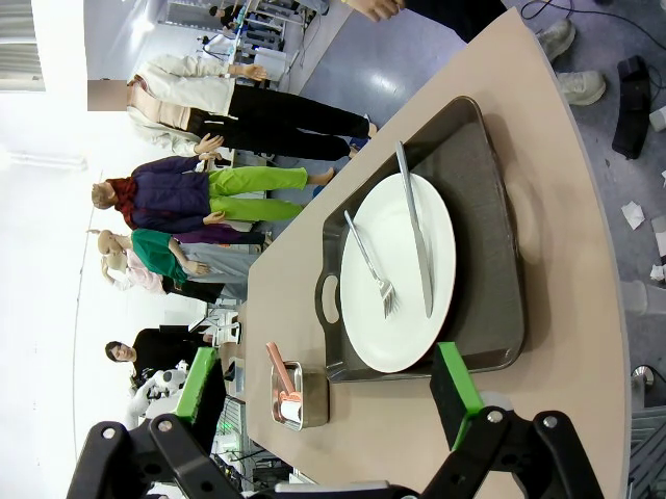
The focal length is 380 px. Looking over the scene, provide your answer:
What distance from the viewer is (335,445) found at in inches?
23.58

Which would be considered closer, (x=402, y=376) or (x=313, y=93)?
(x=402, y=376)

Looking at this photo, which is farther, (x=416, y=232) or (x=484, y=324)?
(x=416, y=232)

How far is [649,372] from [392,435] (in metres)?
0.821

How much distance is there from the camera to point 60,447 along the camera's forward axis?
3.069 m

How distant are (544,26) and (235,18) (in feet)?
11.779

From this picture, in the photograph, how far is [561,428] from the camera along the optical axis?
0.084m

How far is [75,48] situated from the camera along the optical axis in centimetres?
260.6

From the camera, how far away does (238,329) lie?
2.178 meters

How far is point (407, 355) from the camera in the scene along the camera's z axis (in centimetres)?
42.8

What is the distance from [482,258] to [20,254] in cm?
479.7

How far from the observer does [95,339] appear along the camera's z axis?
3570mm

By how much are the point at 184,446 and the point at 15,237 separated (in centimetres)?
491.6

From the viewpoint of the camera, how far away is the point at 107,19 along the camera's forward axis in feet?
8.780

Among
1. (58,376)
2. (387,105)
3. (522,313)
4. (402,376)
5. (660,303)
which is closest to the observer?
(522,313)

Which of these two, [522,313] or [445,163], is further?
[445,163]

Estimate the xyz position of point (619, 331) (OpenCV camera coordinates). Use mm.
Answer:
(214, 57, 223)

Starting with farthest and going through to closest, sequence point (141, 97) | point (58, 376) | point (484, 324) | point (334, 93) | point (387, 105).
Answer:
point (58, 376), point (334, 93), point (387, 105), point (141, 97), point (484, 324)

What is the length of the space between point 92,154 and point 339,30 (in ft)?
10.526

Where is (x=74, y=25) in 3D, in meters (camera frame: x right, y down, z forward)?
(-2.379, -2.103, 2.372)

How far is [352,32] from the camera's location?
271.9cm

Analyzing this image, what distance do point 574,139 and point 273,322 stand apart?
0.866 meters

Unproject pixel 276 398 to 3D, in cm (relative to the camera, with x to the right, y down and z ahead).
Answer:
(-12.5, 30.6, 76.0)
